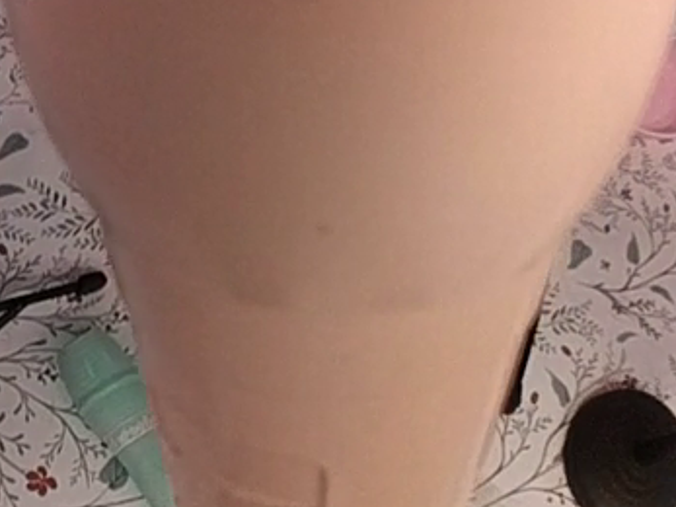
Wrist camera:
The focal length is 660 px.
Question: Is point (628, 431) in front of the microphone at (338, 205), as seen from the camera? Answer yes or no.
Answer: No

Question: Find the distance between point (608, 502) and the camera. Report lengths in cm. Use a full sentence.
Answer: In camera coordinates, point (608, 502) has a depth of 42.2 cm.

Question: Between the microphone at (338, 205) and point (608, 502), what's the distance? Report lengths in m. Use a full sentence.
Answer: The microphone at (338, 205) and point (608, 502) are 0.463 m apart.

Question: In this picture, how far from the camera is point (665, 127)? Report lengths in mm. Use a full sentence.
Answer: From the lens, point (665, 127) is about 618 mm away.

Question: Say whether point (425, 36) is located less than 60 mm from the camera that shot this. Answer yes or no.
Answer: Yes

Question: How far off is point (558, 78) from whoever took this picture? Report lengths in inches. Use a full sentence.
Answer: Point (558, 78) sits 1.4 in from the camera.

